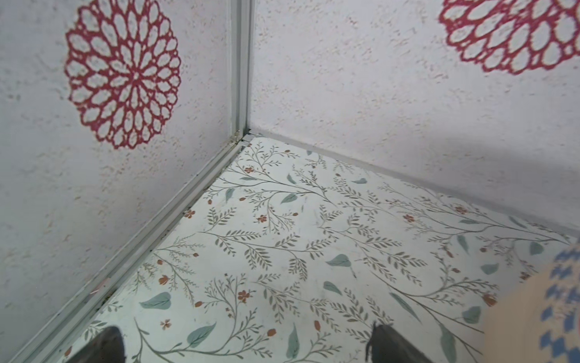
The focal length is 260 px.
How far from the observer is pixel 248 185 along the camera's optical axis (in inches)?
16.82

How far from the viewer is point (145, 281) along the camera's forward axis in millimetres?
283

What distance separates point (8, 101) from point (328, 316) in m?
0.36

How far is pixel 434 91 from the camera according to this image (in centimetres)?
44.9

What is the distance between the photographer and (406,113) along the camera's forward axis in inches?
18.79

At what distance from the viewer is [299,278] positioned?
1.051 ft

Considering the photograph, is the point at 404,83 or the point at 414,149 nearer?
the point at 404,83

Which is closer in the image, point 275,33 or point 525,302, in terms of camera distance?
point 525,302

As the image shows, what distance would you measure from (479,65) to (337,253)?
31.7 centimetres

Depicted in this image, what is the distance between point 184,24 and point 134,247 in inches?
11.83

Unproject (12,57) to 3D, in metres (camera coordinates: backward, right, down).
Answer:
(-0.184, -0.224, -0.095)

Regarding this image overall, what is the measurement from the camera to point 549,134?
0.43m

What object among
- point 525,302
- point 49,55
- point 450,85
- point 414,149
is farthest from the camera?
point 414,149

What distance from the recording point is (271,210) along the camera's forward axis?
0.39 m

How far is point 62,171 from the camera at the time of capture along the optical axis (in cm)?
24.2

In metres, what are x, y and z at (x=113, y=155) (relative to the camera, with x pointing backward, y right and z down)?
(-0.297, -0.218, -0.030)

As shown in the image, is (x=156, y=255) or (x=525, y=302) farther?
(x=156, y=255)

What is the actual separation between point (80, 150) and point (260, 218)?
0.23 m

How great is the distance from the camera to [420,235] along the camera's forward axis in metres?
0.40

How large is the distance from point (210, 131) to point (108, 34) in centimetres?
24.7

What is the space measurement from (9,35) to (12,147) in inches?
3.37

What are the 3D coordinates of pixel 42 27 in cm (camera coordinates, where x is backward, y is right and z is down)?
(-19.8, -21.0, -12.3)

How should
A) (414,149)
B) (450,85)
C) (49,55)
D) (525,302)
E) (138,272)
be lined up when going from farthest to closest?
(414,149)
(450,85)
(138,272)
(525,302)
(49,55)
